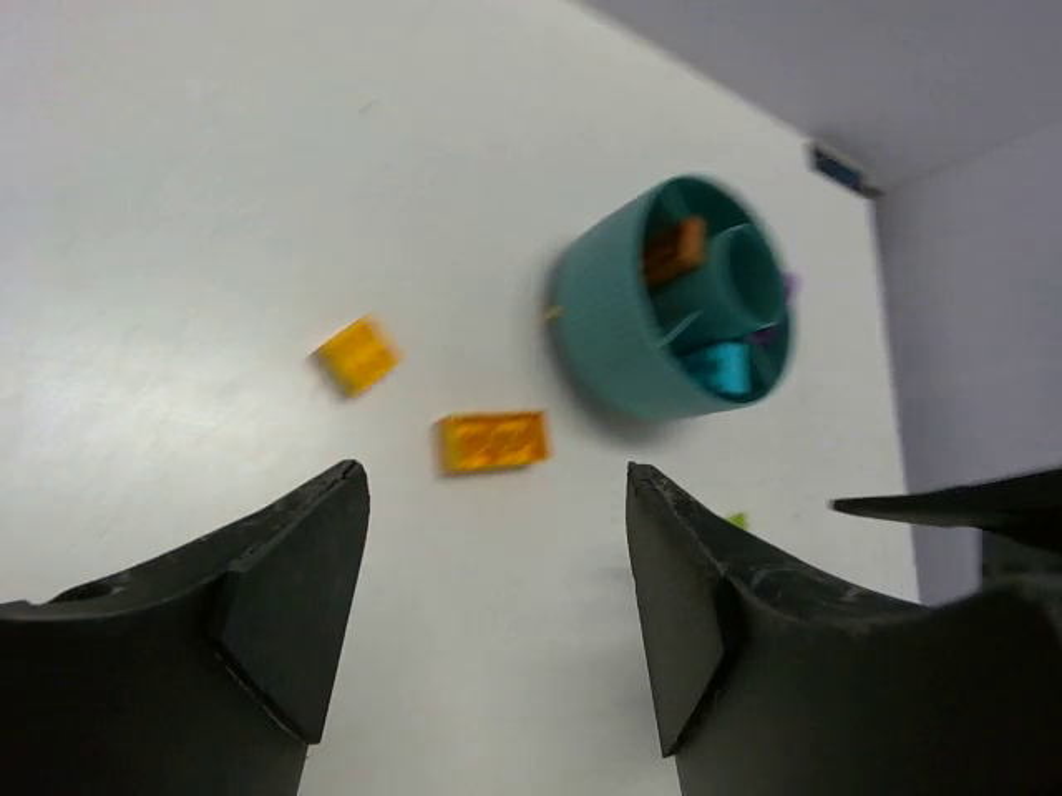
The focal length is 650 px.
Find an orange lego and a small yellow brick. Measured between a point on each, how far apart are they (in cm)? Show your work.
Orange lego: pixel (503, 440), depth ≈ 38.8 cm
Small yellow brick: pixel (359, 355), depth ≈ 34.3 cm
Difference across the image ≈ 8.8 cm
Depth difference = 38.8 − 34.3 = 4.5 cm
Total distance = √(difference across the image² + depth difference²) = √(8.8² + 4.5²) = 9.9 cm
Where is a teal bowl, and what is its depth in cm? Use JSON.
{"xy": [609, 339], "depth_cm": 38.5}
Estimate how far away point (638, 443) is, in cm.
47.0
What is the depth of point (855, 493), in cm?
61.6
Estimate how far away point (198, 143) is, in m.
0.34
